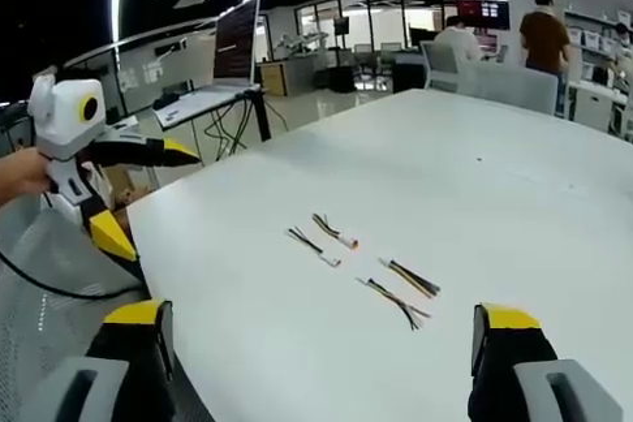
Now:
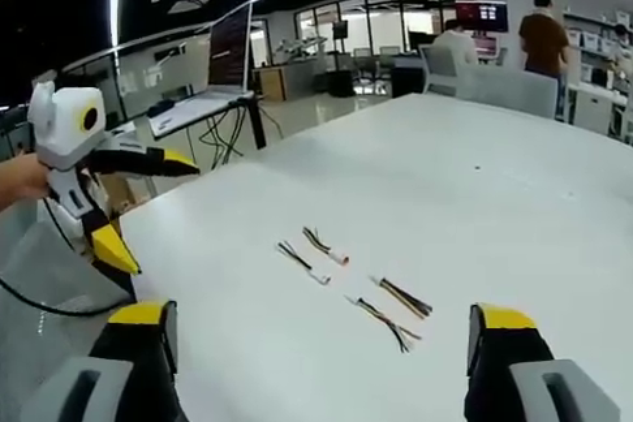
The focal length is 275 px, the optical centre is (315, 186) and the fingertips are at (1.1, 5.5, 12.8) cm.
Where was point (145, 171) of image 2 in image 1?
[146, 162]
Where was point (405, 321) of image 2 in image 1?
[414, 300]
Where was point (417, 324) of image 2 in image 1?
[426, 303]
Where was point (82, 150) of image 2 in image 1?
[82, 140]
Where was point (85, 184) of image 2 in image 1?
[86, 175]
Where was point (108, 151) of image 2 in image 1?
[108, 142]
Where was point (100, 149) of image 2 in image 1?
[100, 140]
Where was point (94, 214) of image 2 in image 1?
[93, 201]
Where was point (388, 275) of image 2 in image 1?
[396, 258]
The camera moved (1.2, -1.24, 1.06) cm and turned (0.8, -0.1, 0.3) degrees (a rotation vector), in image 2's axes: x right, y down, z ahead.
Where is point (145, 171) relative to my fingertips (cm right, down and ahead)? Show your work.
Same point in image 1: (146, 162)
Lens distortion: too large to triangulate
Depth ≈ 26.3 cm
Right of the camera ≈ -19.0 cm
Down from the camera ≈ -1.7 cm
From the fingertips = (right, down, depth) - fingertips = (-19.0, -1.7, 26.3) - (1.1, 5.5, 12.8) = (-20.1, -7.2, 13.5) cm
Is that point where the fingertips would close? no
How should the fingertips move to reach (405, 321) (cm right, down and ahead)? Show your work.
Same point in image 1: (414, 300)
Lens distortion: too large to triangulate
Depth ≈ 23.9 cm
Right of the camera ≈ 9.0 cm
Down from the camera ≈ 13.4 cm
From the fingertips = (right, down, depth) - fingertips = (9.0, 13.4, 23.9) - (1.1, 5.5, 12.8) = (7.9, 7.9, 11.1) cm
Is that point where the fingertips would close? no
